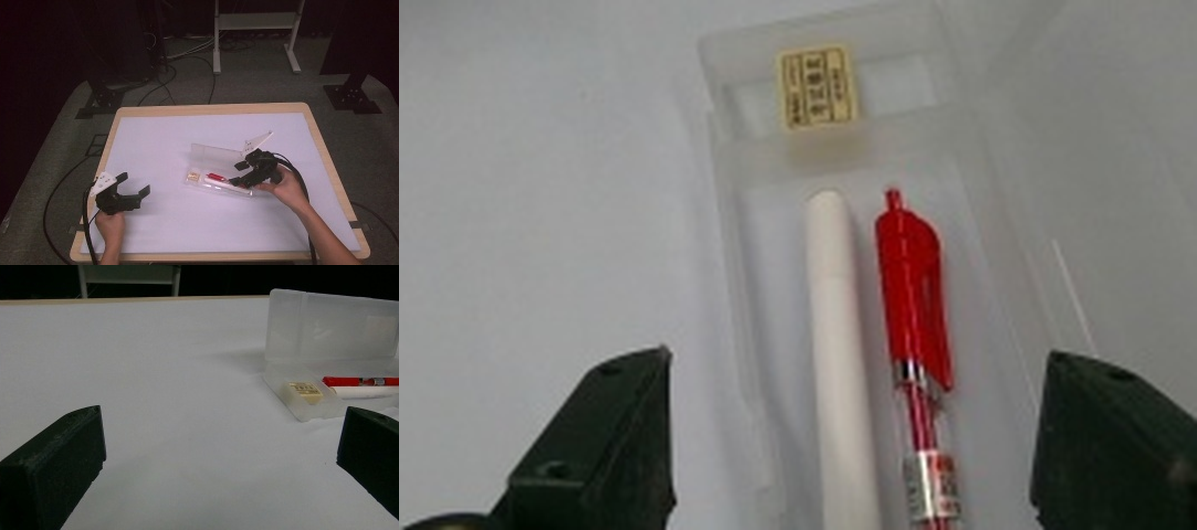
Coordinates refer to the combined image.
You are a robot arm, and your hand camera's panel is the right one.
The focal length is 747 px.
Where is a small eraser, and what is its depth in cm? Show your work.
Position in the image: (819, 87)
Edges: (781, 90), (853, 82)
Size in pixels = sqrt((853 - 781)^2 + (90 - 82)^2) = 72 px
Physical size: about 2.1 cm
Distance from the camera = focal length * physical size / size in pixels = 747 * 2.1 / 72 = 21.8 cm
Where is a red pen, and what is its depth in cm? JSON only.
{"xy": [931, 453], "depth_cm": 16.9}
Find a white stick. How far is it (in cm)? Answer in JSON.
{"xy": [835, 435], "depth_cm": 18.1}
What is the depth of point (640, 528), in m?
0.085
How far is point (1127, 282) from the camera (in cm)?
19.3
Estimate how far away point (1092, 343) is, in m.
0.187
